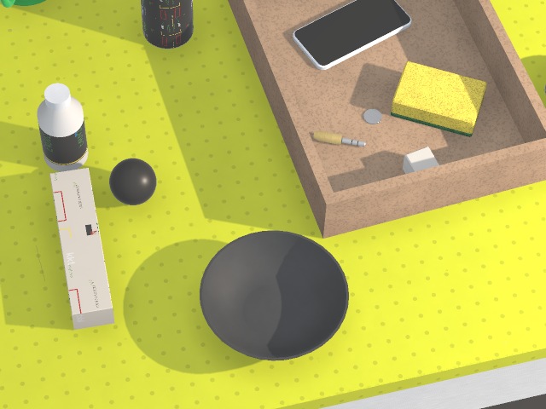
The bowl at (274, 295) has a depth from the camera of 1.8 m.
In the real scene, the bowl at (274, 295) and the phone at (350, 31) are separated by 0.4 m, point to point.
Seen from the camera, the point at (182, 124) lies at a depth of 2.0 m.
